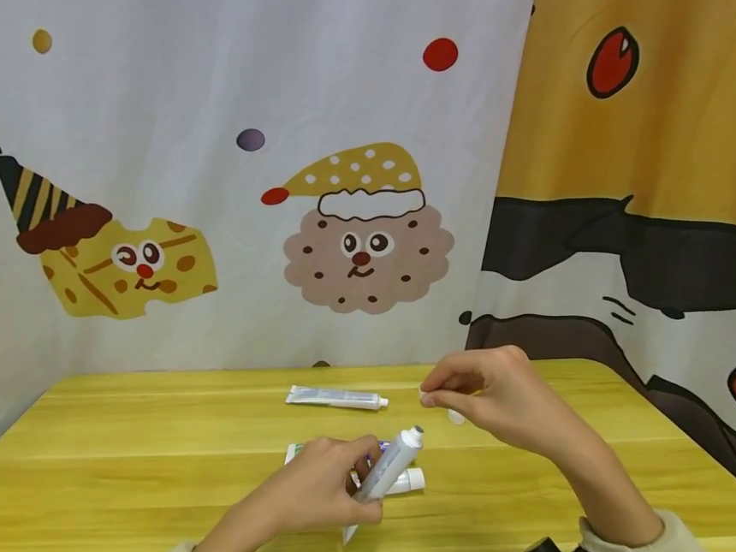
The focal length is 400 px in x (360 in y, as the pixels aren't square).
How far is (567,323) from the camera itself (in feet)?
2.51

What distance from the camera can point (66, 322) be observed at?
627 mm

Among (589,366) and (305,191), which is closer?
(305,191)

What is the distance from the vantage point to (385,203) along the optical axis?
58.9 cm

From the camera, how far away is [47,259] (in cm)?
57.2

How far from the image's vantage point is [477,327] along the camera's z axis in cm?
75.4

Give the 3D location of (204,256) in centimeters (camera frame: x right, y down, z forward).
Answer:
(-25.5, -3.3, 60.4)

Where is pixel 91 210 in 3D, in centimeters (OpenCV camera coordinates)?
(-39.7, -10.4, 53.9)

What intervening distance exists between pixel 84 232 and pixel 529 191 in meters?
0.67

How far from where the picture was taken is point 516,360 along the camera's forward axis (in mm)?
349

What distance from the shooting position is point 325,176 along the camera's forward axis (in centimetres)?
55.7

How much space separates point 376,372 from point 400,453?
325 mm

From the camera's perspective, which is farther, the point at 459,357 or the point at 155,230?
the point at 155,230

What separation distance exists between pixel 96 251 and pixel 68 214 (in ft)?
0.23

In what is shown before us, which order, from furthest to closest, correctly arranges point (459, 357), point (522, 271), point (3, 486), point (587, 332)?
point (587, 332), point (522, 271), point (3, 486), point (459, 357)

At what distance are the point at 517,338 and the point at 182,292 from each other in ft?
1.96

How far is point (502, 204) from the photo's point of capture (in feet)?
2.10

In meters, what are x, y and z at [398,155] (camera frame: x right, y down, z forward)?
(0.042, -0.184, 0.557)

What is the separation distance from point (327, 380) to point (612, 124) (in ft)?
2.04

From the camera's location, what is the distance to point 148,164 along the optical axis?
0.53 metres

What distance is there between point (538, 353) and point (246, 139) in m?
0.64

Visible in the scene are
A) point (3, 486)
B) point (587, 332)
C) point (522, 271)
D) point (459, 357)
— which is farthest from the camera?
point (587, 332)

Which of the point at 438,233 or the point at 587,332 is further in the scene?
the point at 587,332
